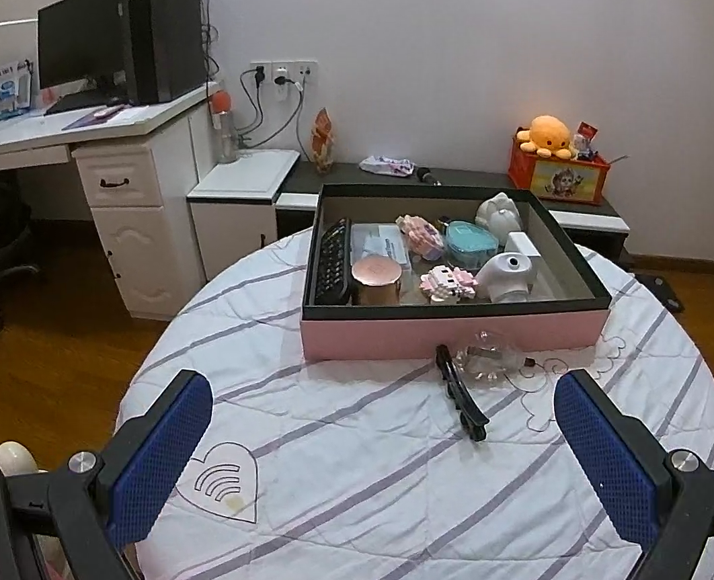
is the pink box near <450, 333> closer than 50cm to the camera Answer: yep
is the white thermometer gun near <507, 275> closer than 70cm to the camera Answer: yep
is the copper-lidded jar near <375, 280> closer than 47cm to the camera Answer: yep
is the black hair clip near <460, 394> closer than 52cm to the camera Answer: yep
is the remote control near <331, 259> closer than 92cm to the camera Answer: yep
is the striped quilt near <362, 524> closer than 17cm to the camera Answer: nope
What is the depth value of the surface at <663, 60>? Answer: 108.1cm
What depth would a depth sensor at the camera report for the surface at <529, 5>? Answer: 107.0cm
